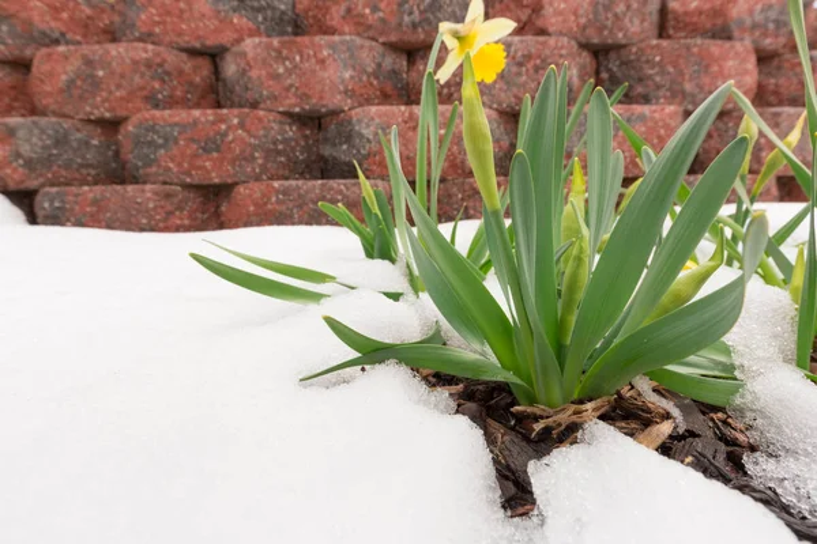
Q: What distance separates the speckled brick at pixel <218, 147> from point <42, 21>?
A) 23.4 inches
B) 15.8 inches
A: B) 15.8 inches
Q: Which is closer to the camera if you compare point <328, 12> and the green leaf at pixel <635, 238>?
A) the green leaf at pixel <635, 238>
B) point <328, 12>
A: A) the green leaf at pixel <635, 238>
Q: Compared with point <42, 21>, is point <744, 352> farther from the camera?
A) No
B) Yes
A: A) No
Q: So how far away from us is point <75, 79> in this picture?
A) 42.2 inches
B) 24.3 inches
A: A) 42.2 inches
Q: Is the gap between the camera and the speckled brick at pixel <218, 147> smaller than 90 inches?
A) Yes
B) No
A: A) Yes
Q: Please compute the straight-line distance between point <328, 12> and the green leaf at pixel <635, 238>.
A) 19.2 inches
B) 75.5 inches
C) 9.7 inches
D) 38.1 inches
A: D) 38.1 inches
